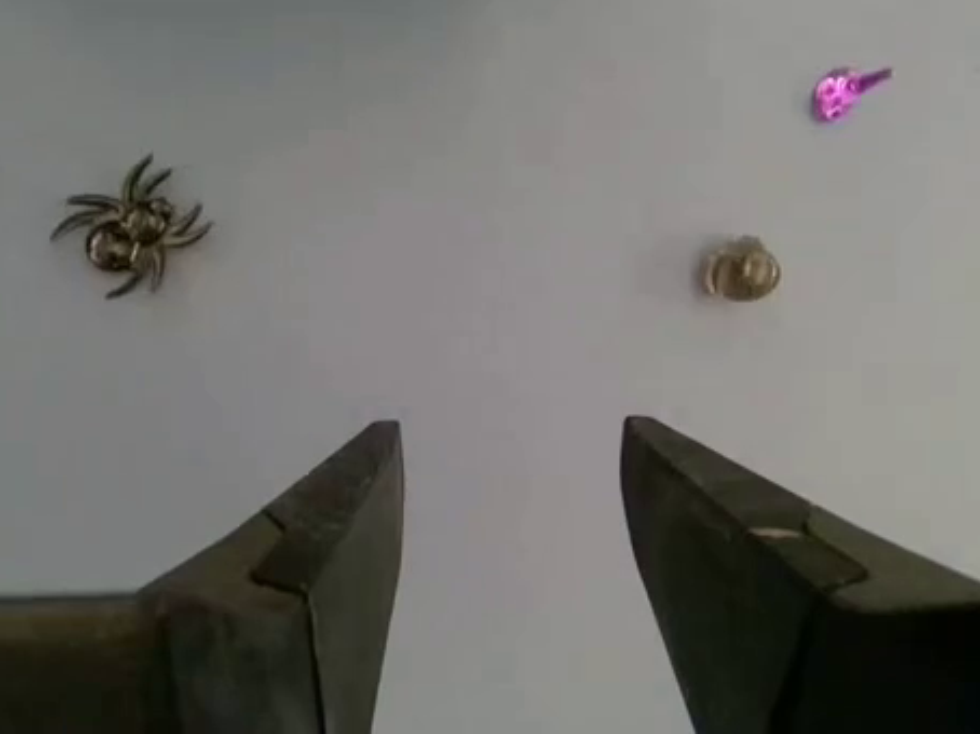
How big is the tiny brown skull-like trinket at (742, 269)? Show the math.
Actual size ≈ 2.0 cm
Edges: (742, 238), (742, 301)
Size in pixels = 301 − 238 = 63 px
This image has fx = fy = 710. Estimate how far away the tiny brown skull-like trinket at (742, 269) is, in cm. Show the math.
Distance = focal length × actual size ÷ size in pixels = 710 × 2.0 ÷ 63 = 22.5 cm
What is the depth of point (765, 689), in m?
0.068
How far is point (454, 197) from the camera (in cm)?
19.7
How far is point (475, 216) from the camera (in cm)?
19.9
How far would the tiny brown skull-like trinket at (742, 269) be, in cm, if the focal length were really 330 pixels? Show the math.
Distance = focal length × actual size ÷ size in pixels = 330 × 2.0 ÷ 63 = 10.5 cm
